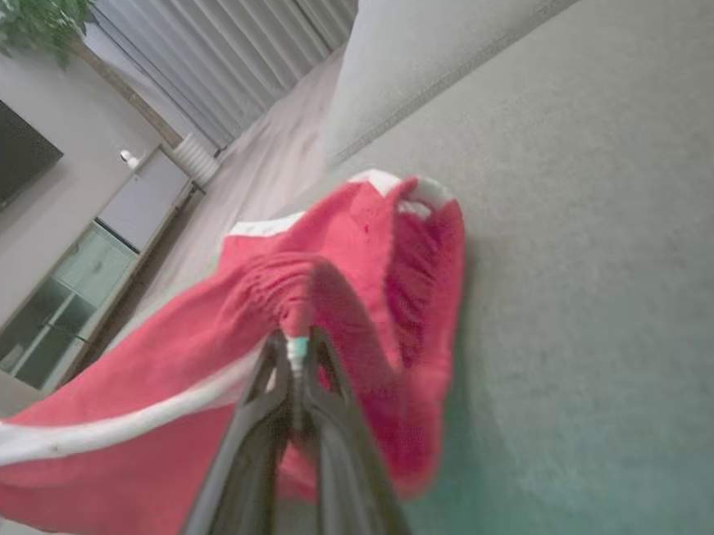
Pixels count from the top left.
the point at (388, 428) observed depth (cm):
13.3
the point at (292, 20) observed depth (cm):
330.1
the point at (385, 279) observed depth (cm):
17.6
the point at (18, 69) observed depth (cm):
243.0
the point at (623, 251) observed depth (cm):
15.6
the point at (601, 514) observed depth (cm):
11.2
